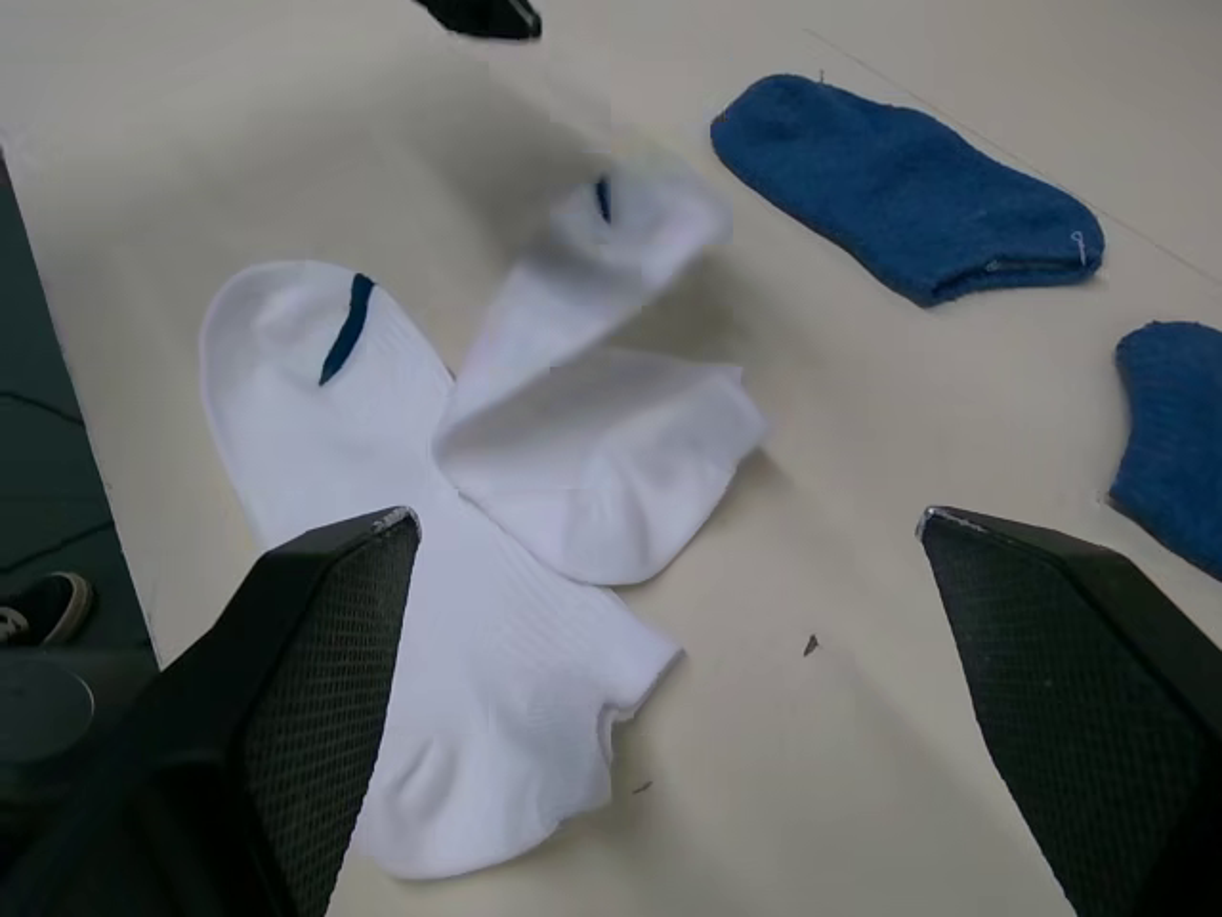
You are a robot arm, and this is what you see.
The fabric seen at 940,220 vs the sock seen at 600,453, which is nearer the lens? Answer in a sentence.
Of the fabric seen at 940,220 and the sock seen at 600,453, nearest the camera position is the sock.
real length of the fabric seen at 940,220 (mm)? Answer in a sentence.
A ruler laid along the fabric seen at 940,220 would read about 159 millimetres.
